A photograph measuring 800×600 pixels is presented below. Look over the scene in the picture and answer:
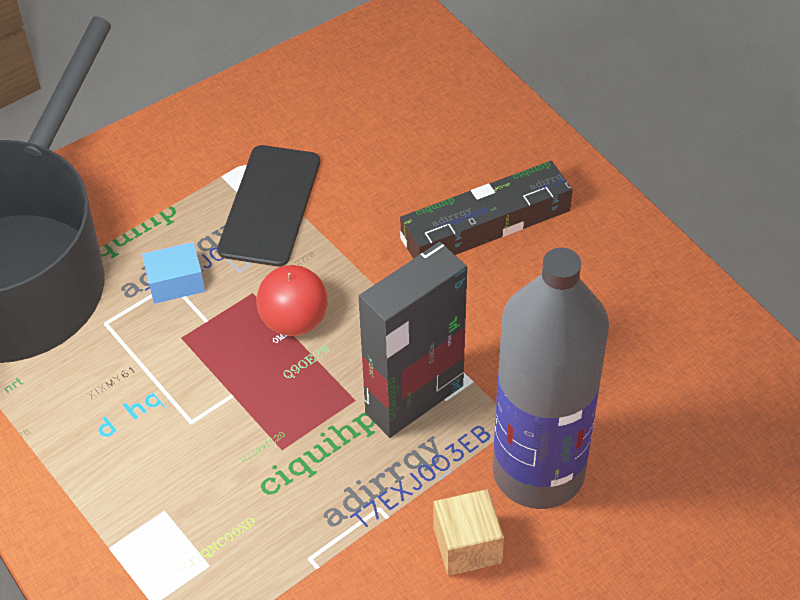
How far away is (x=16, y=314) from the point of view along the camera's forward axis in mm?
1465

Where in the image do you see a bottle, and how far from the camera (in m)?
(548, 384), 1.250 m

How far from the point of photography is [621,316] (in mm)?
1546

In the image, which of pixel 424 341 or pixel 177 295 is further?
pixel 177 295

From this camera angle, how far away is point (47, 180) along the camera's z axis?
5.180ft

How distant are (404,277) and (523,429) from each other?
0.17 m

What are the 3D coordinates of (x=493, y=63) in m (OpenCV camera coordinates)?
(0.109, -0.275, 1.771)

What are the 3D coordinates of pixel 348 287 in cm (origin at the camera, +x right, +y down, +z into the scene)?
(-5.3, -1.3, 157.3)

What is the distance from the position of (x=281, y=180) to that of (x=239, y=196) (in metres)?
0.05

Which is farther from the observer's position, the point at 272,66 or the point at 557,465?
the point at 272,66

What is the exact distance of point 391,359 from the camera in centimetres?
136.1

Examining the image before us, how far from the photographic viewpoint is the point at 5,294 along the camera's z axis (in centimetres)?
143.6

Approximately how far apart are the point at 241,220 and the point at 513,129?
12.84 inches

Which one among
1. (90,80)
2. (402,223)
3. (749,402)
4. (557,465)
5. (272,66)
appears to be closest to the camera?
(557,465)

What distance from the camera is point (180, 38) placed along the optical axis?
9.509ft

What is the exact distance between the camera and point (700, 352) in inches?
59.75

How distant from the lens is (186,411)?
1.48m

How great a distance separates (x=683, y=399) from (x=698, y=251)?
0.19 m

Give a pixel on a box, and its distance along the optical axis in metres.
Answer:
(488,211), 1.585 metres
